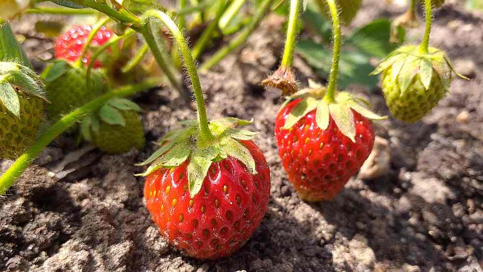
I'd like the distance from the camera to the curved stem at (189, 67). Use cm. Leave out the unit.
15.4

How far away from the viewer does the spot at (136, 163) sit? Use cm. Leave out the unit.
19.3

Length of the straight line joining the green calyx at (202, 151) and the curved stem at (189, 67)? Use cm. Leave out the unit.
2.0

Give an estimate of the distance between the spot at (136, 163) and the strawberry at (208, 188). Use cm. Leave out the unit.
4.7

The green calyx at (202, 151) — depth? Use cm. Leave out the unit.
15.5

